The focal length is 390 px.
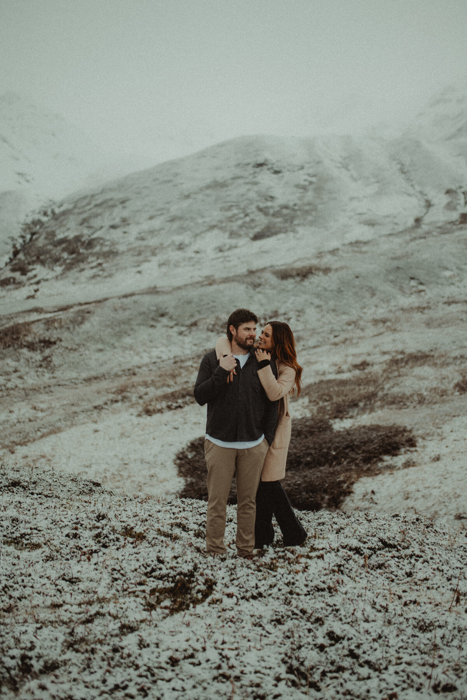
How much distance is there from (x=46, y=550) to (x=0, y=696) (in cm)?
300

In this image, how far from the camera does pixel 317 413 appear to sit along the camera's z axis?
17359mm

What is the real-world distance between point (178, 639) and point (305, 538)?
3.28 m

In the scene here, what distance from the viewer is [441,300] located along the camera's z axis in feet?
111

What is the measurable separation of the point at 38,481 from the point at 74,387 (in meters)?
13.7

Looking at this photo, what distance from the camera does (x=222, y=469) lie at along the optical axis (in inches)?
248

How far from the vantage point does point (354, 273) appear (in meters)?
38.4

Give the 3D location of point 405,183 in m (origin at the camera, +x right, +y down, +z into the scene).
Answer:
(29.71, -28.77, 66.94)

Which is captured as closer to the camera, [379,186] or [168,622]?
[168,622]

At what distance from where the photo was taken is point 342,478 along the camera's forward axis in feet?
39.0

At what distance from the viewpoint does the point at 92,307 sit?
33375 mm

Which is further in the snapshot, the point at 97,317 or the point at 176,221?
the point at 176,221

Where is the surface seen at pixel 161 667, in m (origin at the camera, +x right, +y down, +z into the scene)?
(-0.84, 3.72, 4.54)

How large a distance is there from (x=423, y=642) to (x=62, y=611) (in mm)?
4757

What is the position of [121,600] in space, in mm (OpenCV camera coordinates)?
(-1617, 3624, 5594)

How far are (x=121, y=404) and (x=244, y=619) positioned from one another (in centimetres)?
1662

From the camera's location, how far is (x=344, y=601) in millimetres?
5836

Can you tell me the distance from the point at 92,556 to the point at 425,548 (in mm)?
6221

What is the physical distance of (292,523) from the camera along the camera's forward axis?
7.26 metres

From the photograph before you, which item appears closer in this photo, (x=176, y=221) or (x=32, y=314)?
(x=32, y=314)

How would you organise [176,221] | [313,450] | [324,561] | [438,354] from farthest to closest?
[176,221], [438,354], [313,450], [324,561]

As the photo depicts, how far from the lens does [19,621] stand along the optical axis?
4895 mm

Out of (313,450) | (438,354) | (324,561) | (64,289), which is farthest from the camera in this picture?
(64,289)
